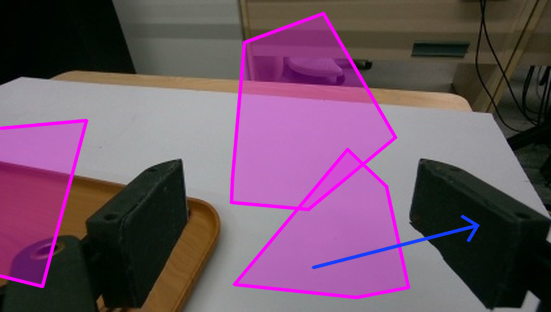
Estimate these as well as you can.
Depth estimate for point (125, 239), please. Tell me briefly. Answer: Roughly 6 cm.
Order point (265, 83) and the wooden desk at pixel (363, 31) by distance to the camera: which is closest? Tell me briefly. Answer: Pretty sure it's point (265, 83).
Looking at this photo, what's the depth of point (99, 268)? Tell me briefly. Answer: 6 cm.
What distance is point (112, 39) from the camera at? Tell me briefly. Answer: Depth: 137 cm.
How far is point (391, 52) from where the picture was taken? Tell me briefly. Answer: Approximately 125 cm.
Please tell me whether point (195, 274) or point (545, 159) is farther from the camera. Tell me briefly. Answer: That would be point (545, 159).
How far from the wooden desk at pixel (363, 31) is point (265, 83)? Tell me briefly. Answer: 94 cm or so.
